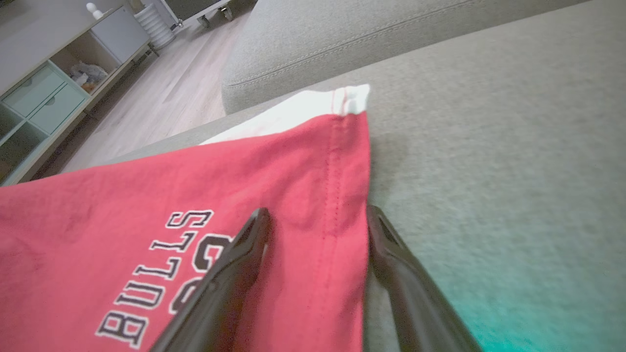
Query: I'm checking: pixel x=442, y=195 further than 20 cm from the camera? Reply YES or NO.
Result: NO.
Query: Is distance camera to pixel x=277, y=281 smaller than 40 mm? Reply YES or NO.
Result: NO.
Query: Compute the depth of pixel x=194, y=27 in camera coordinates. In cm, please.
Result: Its depth is about 253.0 cm.
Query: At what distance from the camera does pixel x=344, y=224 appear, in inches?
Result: Depth: 3.7 in.
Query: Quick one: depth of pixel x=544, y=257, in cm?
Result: Maybe 7.1 cm.
